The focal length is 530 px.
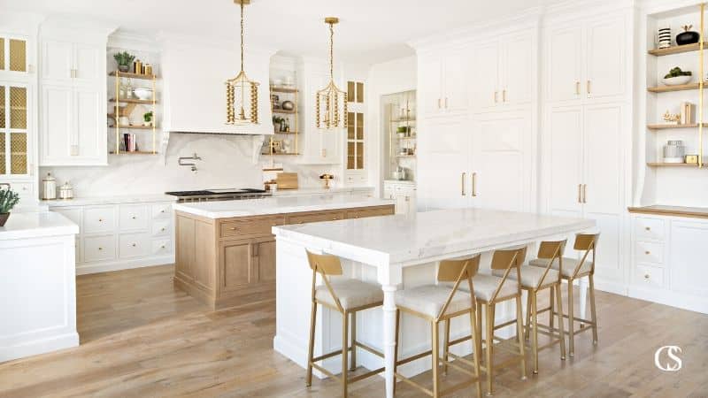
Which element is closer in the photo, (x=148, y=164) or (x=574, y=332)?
(x=574, y=332)

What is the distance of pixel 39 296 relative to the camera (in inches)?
143

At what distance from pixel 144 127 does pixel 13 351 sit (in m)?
3.74

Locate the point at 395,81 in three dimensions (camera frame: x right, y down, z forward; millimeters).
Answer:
(644, -1836, 8359)

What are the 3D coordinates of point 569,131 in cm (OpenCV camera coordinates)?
(223, -70, 553)

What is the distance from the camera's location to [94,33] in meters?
6.12

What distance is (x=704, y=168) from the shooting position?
498cm

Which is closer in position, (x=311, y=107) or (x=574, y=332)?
(x=574, y=332)

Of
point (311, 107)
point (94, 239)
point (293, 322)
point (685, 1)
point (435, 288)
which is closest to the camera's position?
point (435, 288)

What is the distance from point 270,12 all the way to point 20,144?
303cm

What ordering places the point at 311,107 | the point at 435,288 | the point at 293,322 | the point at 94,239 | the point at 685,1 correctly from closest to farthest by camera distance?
the point at 435,288 → the point at 293,322 → the point at 685,1 → the point at 94,239 → the point at 311,107

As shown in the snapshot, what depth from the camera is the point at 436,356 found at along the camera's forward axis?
268 centimetres

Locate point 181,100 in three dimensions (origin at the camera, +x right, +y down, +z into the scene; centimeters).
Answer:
(-215, -123, 667)

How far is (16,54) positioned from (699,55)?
677 centimetres

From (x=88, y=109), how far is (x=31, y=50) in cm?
81

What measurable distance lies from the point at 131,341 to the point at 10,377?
78cm

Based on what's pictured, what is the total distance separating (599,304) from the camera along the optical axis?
4801mm

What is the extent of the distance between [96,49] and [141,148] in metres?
1.30

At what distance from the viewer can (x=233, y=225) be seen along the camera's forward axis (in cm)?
473

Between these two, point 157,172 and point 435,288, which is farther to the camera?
point 157,172

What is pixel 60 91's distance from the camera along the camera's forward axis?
235 inches

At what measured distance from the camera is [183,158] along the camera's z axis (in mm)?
7219

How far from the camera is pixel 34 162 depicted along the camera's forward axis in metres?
5.78
